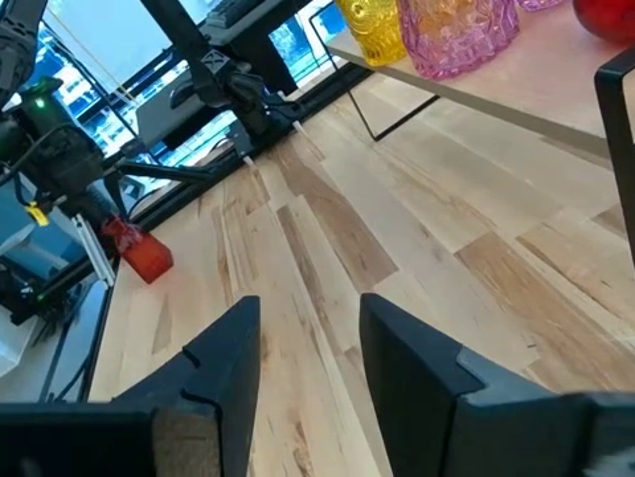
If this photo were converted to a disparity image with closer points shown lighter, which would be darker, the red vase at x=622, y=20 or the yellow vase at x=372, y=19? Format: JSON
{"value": "the yellow vase"}
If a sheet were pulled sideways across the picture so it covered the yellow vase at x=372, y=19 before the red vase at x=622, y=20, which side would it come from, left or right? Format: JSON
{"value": "left"}
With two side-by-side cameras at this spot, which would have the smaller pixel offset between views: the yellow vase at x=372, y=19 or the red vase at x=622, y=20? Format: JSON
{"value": "the yellow vase"}
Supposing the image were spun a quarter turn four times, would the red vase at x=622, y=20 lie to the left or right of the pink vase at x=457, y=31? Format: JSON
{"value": "right"}
